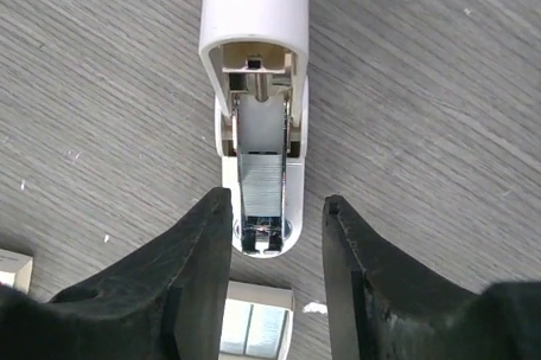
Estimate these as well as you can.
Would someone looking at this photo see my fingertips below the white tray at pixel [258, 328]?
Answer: No.
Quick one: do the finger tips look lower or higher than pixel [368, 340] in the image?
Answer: Higher.
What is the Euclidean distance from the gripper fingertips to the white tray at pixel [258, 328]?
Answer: Approximately 67 mm.
